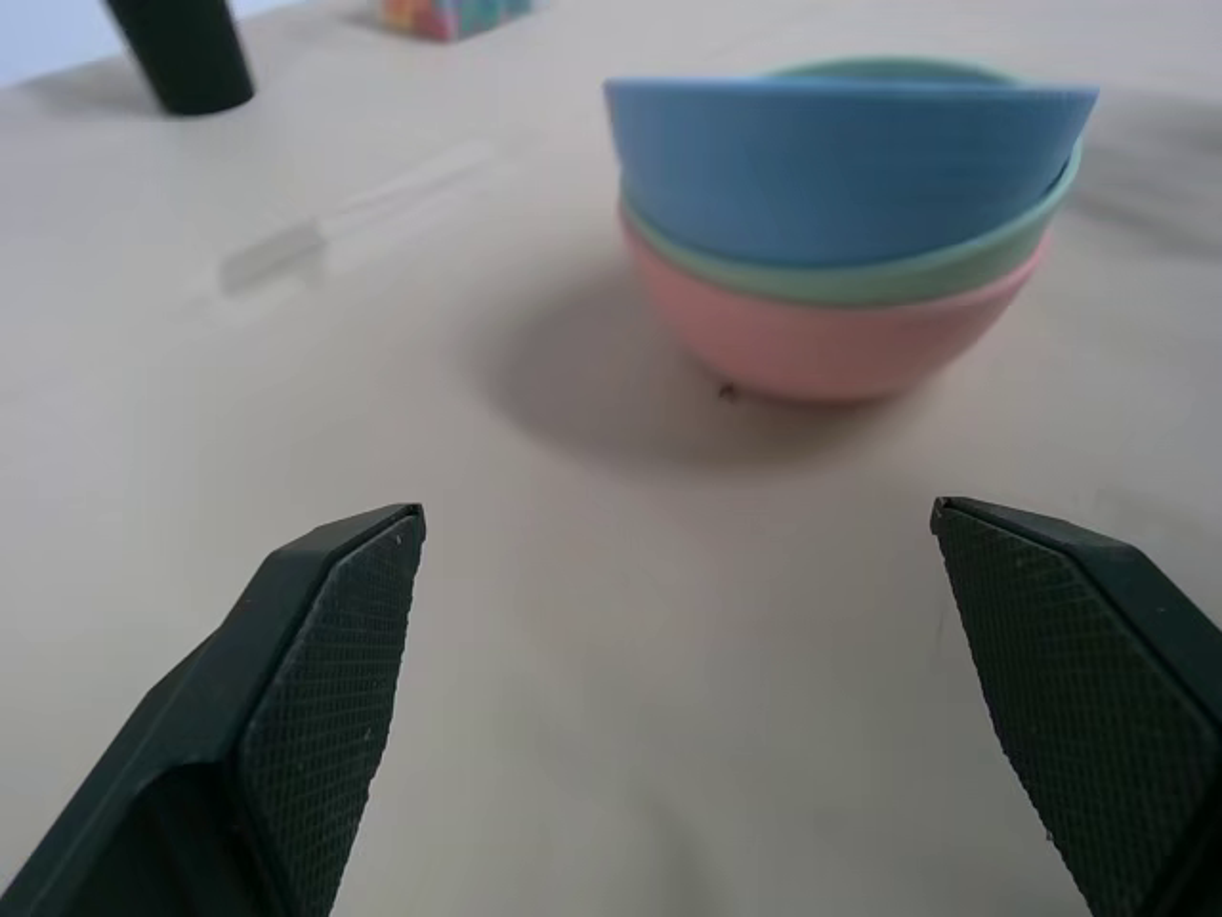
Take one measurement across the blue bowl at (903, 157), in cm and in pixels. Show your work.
Actual span ~ 12.0 cm
Edge pixels: (622, 181), (1073, 144)
Apparent span = sqrt((1073 - 622)**2 + (181 - 144)**2) = 453 px
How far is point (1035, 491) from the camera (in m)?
0.23
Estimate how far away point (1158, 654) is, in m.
0.06
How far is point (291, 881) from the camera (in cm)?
6.2
